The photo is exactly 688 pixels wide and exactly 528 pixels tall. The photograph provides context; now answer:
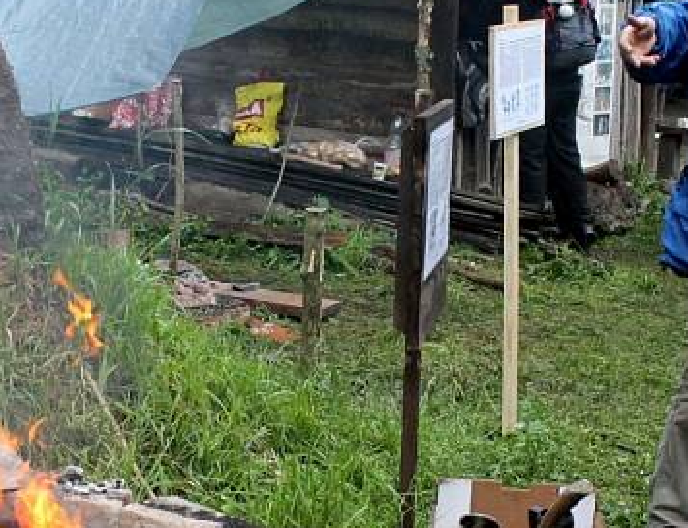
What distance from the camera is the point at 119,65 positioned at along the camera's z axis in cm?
733

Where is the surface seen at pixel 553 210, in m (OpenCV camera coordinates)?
(1.58, -0.40, 10.13)

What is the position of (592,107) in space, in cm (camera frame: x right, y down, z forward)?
(211, -132, 1149)

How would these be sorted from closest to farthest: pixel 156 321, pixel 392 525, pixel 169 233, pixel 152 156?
pixel 392 525
pixel 156 321
pixel 169 233
pixel 152 156

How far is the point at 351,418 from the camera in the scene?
5.16 metres

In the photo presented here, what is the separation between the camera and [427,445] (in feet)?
17.1

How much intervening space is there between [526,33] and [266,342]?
194 cm

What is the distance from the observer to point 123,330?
5.14m

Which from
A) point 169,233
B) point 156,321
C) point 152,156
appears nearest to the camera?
point 156,321

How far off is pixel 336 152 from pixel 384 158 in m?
0.37

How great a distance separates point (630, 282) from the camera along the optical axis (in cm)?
923

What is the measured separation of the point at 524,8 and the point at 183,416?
5968 millimetres

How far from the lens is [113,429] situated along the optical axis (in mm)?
4583

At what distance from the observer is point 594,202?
1084 cm

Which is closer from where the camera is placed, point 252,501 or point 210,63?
point 252,501

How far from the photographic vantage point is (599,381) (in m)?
6.92

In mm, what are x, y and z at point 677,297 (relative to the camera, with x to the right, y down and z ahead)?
(2236, 230, 8989)

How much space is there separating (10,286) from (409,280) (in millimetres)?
1778

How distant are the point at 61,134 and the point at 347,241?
9.16ft

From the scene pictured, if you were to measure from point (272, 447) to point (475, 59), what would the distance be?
5.70 metres

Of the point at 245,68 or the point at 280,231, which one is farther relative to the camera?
the point at 245,68

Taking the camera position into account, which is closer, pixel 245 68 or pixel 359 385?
pixel 359 385

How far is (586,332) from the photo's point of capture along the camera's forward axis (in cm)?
793
